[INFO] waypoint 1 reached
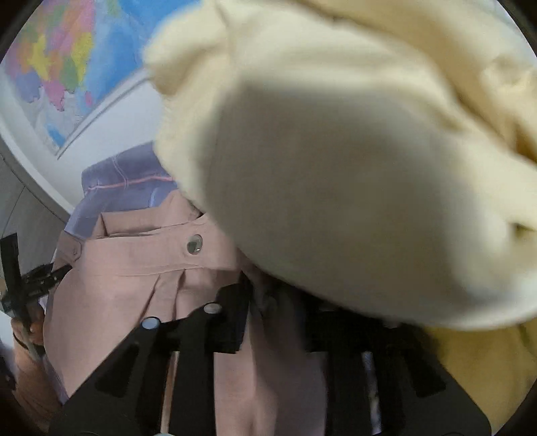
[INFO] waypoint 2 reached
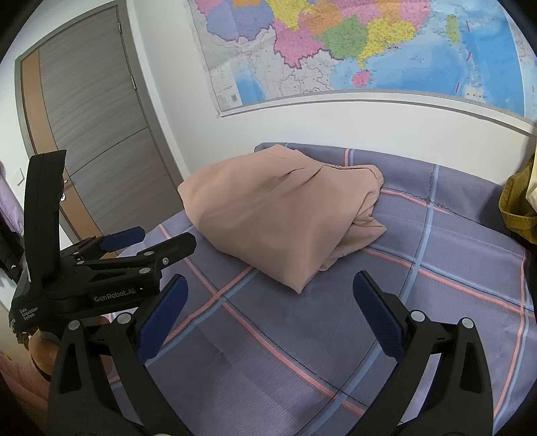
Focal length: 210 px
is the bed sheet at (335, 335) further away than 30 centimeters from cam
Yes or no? no
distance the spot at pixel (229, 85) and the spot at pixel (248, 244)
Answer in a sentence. Measured in 3D, the distance from the spot at pixel (229, 85) to the spot at pixel (248, 244) is 49.1 centimeters.
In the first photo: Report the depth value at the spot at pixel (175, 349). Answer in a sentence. The spot at pixel (175, 349) has a depth from the camera of 6.4 centimeters.
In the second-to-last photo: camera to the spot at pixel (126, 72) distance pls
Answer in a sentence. The estimated depth of the spot at pixel (126, 72) from the camera is 16.0 centimeters.
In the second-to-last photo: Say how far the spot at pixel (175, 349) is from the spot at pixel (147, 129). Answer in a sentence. The estimated distance from the spot at pixel (147, 129) to the spot at pixel (175, 349) is 29.2 centimeters.
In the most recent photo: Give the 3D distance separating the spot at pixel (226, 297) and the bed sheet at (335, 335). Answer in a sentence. The direct distance between the spot at pixel (226, 297) and the bed sheet at (335, 335) works out to 12.2 centimeters.
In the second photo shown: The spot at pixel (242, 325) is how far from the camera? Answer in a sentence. The camera sees the spot at pixel (242, 325) at a depth of 18.3 centimeters.
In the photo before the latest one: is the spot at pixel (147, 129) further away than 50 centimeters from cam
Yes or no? no
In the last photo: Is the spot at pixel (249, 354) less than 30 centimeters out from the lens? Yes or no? yes
